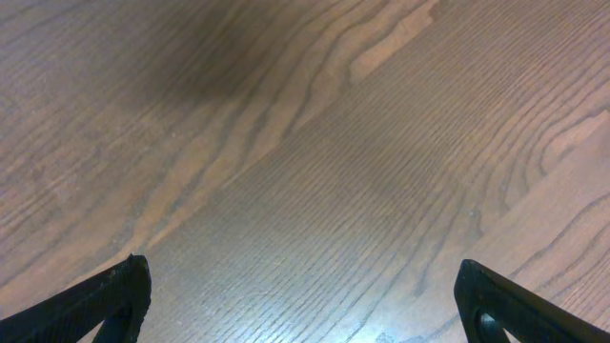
Q: distance camera the point at <235, 313>
Answer in inches.
A: Its depth is about 9.9 in.
Q: Determine whether the point at <405, 121> is positioned at a distance of less than 30 in from the camera.
A: Yes
Q: How far does the point at <405, 121> sit from the point at <339, 22>, in inches?
A: Around 4.3 in, point to point.
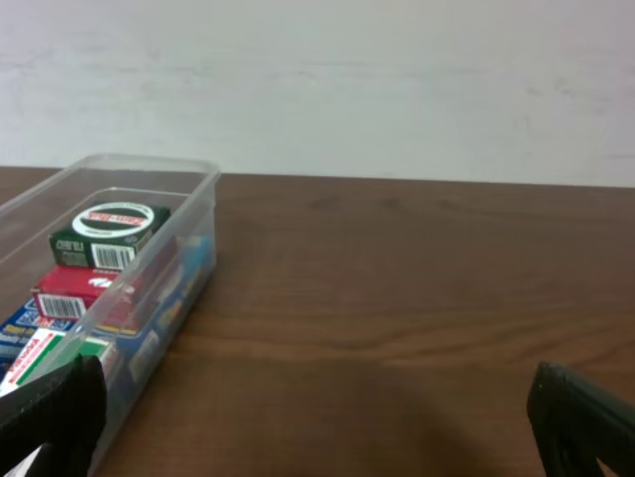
Q: distance camera the point at <158, 98>
Answer in inches.
A: Its depth is about 22.3 in.
Q: Determine whether the point at <78, 168> is positioned at a distance of less than 32 in from the camera.
A: Yes
Q: How far does the point at <168, 65> sit from the point at <33, 353>, in inches?
A: Around 16.5 in, point to point.
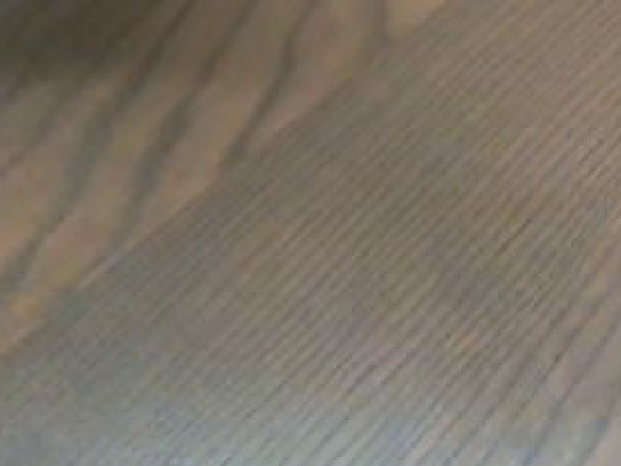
Q: distance camera the point at <103, 355>
Answer in inches.
A: Its depth is about 10.0 in.
Q: Determine whether the point at <243, 350> is positioned at a distance of less than 5 in from the camera.
A: No
Q: How far does the point at <279, 108> sit from the point at <615, 435>, in inches?
A: Around 6.8 in, point to point.
